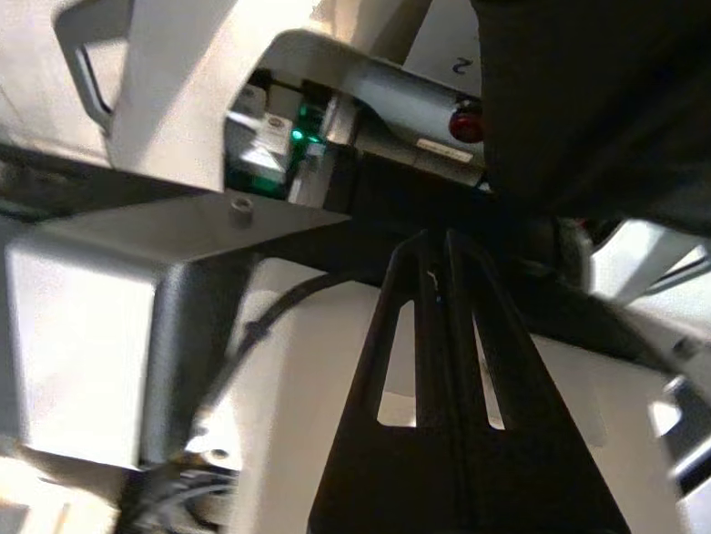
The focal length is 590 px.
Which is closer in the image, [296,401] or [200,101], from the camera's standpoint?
[296,401]

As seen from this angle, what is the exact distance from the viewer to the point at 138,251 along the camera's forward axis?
0.777ft

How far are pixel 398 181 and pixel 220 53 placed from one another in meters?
0.161

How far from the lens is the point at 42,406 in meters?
0.290

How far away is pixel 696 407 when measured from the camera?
0.271 metres

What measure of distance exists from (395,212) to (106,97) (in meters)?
0.376

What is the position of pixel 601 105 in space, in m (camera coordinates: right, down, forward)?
(0.092, -0.061, 0.219)

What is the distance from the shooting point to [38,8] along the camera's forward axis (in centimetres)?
88.6

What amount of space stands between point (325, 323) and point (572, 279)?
0.187 m

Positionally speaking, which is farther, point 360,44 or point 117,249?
point 360,44

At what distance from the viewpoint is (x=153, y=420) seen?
0.978 ft

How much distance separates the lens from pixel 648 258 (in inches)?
20.90

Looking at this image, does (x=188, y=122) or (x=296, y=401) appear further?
(x=188, y=122)

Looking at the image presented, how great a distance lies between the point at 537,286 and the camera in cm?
29.5

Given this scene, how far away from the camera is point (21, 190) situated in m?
0.235

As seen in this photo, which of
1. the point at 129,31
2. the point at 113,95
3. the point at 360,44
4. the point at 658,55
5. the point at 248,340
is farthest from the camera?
the point at 113,95

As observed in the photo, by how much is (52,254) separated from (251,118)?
0.331m

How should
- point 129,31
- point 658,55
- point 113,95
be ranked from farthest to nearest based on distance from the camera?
point 113,95, point 129,31, point 658,55

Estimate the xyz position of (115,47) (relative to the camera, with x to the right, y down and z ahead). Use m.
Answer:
(-0.203, -0.185, 0.513)

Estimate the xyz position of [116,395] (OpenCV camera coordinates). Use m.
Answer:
(-0.111, 0.060, 0.281)

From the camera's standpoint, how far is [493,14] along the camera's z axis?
7.08 inches

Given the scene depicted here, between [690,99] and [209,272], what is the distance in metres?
0.195

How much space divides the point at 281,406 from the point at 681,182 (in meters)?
0.185
